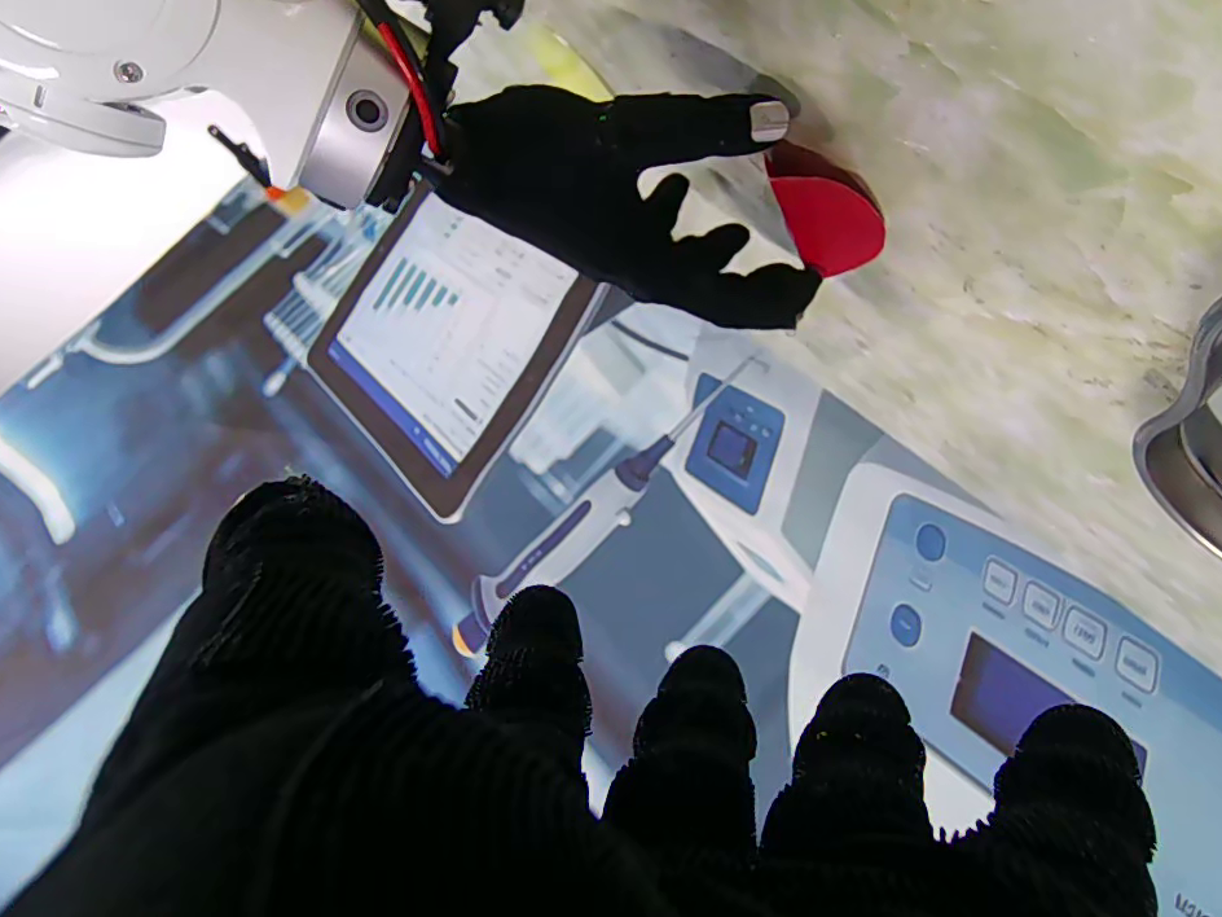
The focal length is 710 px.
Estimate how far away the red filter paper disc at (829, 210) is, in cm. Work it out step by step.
Physical size: about 6.1 cm
Edge pixels: (800, 145), (855, 268)
Size in the image = sqrt((855 - 800)^2 + (268 - 145)^2) = 135 px
Depth = focal length * physical size / size in the image = 710 * 6.1 / 135 = 32.1 cm
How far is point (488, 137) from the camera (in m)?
0.268
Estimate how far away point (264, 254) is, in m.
1.043
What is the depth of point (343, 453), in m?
0.864
